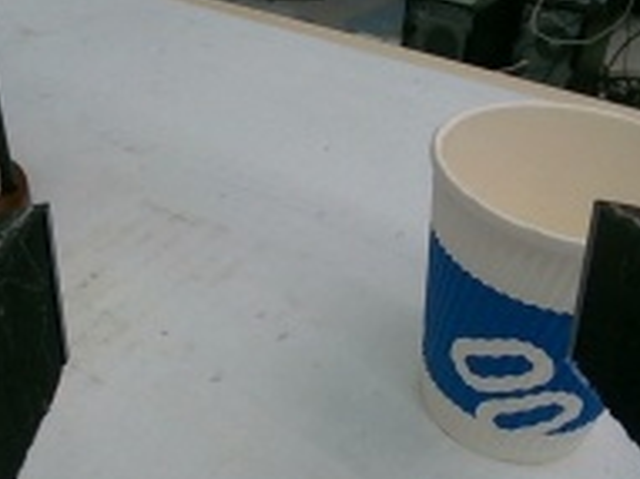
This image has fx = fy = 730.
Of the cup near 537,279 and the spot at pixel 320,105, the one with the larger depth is the spot at pixel 320,105.
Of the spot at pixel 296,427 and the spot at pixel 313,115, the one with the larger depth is the spot at pixel 313,115.
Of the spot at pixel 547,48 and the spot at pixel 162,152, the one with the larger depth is the spot at pixel 547,48.
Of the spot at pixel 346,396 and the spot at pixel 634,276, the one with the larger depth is the spot at pixel 346,396.
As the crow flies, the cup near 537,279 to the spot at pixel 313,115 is 10.8 in.
